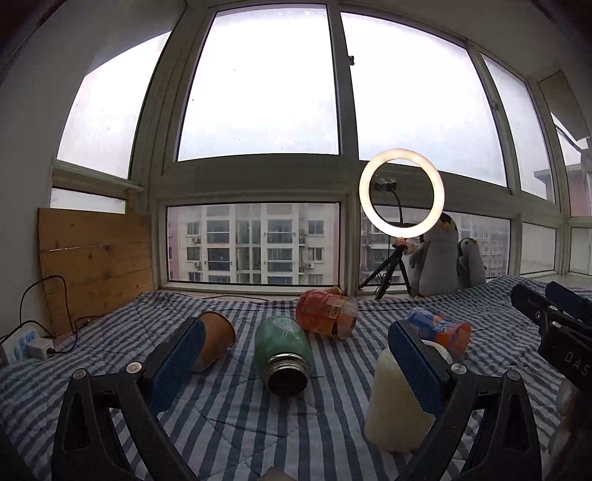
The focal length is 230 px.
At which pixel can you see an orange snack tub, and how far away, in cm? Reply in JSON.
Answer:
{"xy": [328, 313], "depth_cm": 39.7}

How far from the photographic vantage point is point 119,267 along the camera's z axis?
53.0 cm

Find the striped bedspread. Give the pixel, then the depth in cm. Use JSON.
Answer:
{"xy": [229, 426], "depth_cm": 18.2}

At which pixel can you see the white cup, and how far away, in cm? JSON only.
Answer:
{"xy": [396, 400], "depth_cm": 13.6}

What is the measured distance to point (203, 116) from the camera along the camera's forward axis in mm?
713

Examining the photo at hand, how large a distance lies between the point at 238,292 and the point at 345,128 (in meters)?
0.68

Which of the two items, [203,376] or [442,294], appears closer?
[203,376]

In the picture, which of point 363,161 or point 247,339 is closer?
point 247,339

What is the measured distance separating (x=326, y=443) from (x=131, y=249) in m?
0.74

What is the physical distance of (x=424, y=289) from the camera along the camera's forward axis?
66.5 centimetres

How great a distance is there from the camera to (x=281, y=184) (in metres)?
0.71

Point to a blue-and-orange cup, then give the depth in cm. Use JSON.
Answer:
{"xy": [440, 329], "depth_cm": 29.5}

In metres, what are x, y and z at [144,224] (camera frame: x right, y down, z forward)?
(-0.545, -0.097, 0.675)

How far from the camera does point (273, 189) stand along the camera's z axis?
0.72 m

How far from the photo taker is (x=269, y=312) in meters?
0.55

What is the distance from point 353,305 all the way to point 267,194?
1.546 feet

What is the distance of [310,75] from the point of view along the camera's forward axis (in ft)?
2.30

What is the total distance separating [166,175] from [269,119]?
0.43 meters

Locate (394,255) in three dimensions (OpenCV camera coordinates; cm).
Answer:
(30.0, 0.9, 65.9)

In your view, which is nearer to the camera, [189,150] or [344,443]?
[344,443]

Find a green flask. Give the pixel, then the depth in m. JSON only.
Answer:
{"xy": [283, 355], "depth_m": 0.246}

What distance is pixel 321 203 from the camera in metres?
0.78

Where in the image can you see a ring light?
[402,192]
